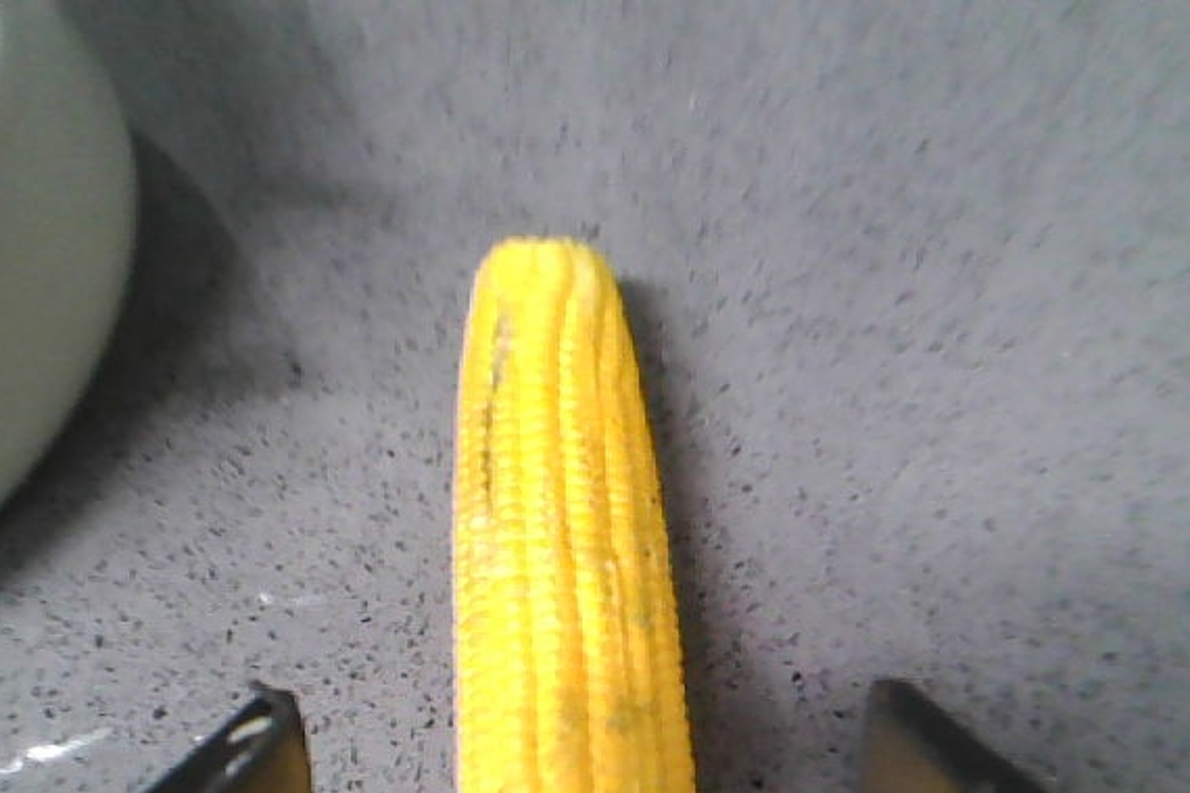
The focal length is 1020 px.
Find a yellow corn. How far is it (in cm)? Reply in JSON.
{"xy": [575, 756], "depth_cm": 19.6}
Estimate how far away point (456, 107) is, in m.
0.327
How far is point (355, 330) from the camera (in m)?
0.298
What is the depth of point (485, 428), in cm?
23.2
